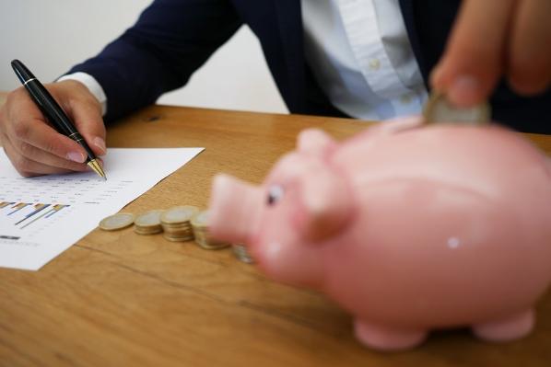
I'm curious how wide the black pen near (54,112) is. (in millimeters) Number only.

14

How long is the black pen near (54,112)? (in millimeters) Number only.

128

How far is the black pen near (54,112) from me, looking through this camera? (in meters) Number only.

0.638

